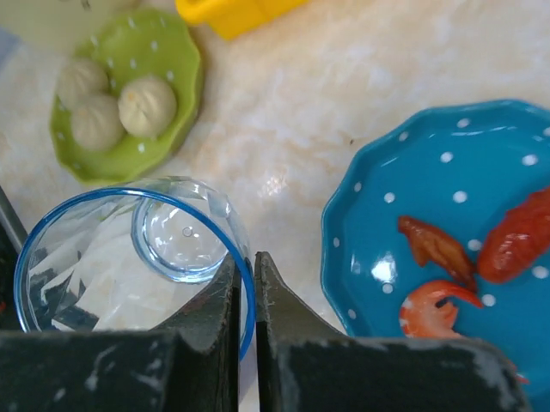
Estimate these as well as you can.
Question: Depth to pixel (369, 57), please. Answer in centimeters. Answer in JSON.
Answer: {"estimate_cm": 30.8}

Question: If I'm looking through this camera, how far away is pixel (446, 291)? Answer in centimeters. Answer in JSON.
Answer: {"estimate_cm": 23.8}

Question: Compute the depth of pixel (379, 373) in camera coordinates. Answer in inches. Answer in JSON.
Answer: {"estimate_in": 1.3}

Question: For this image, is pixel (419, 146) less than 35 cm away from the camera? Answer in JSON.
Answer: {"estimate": true}

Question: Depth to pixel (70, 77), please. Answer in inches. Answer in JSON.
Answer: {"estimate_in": 14.9}

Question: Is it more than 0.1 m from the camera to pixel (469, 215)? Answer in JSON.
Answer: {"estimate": true}

